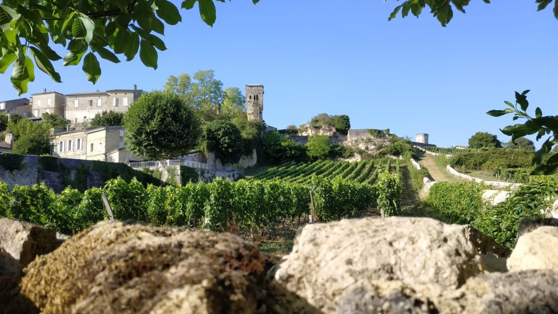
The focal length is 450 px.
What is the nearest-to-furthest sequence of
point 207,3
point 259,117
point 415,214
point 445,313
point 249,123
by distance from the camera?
1. point 445,313
2. point 207,3
3. point 415,214
4. point 249,123
5. point 259,117

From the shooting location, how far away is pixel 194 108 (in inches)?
2799

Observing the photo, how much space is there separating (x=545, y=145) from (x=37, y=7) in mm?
3395

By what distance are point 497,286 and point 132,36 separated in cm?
262

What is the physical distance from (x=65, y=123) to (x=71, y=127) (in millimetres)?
1078

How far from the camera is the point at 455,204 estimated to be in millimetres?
21539

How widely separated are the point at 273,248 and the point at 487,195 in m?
7.67

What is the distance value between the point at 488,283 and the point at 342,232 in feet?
1.82

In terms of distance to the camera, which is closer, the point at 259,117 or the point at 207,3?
the point at 207,3

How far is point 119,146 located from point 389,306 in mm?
52907

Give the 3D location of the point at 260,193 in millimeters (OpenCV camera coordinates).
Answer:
(-822, 1589, 19720)

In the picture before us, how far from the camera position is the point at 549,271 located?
62.5 inches

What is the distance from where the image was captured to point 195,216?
17350 millimetres

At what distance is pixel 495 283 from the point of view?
1524 mm

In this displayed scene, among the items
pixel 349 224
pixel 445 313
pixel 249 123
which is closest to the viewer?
pixel 445 313

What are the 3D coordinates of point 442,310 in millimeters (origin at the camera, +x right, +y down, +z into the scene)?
(530, 497, 1461)

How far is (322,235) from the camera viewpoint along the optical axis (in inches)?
71.6

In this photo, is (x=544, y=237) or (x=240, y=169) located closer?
(x=544, y=237)

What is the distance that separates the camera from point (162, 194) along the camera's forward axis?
16528 millimetres

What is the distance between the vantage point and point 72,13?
118 inches

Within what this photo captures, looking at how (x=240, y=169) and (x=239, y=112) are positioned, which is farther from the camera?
(x=239, y=112)

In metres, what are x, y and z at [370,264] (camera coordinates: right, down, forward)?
(0.32, 0.38, 1.59)

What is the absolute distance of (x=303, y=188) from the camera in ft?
80.5
